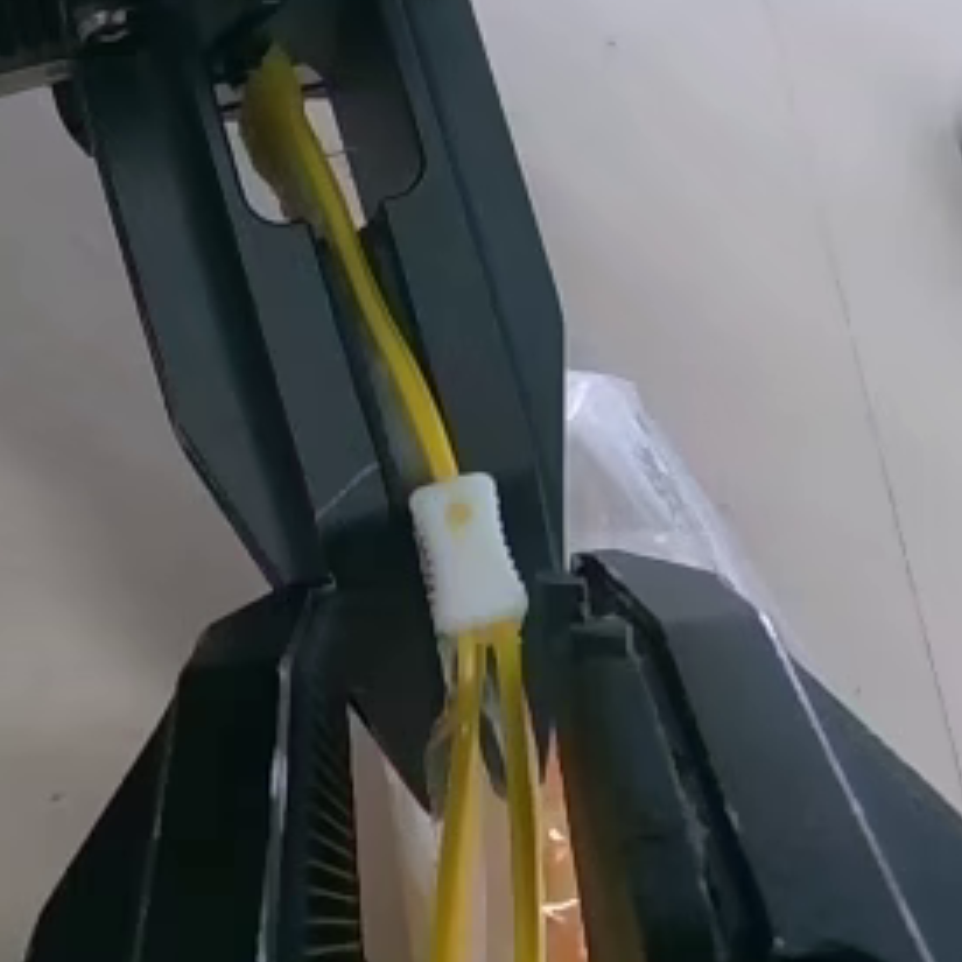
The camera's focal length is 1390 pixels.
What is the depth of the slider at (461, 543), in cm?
10.0
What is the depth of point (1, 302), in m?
0.162
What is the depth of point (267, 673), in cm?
8.0
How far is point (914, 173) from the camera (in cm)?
38.2
